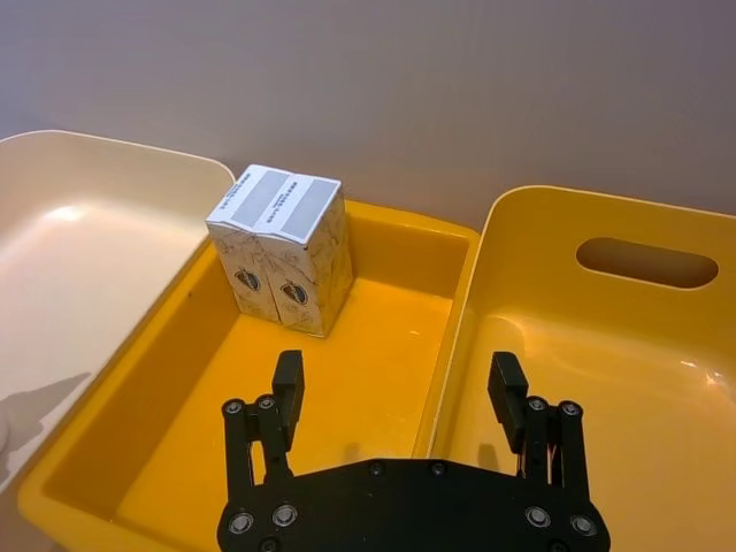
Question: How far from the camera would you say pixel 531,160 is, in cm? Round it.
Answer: ~27 cm

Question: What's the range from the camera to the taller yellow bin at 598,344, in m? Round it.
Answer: ~0.32 m

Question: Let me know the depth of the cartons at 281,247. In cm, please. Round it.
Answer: ~27 cm

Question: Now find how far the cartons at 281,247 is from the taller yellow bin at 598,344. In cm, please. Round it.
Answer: ~23 cm

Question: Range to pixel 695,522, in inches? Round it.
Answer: ~10 in

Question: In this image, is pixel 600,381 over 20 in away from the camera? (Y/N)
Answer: N

